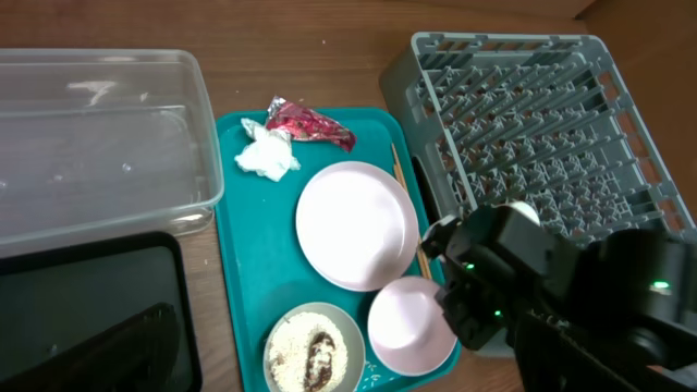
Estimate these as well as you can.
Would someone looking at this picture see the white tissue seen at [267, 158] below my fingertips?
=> no
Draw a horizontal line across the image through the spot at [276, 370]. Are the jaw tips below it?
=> no
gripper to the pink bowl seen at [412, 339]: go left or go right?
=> right
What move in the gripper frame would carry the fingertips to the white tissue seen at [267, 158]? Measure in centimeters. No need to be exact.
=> 11 cm left / 9 cm down / 37 cm forward
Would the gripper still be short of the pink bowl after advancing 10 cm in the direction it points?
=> yes
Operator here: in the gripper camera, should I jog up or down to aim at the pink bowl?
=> down
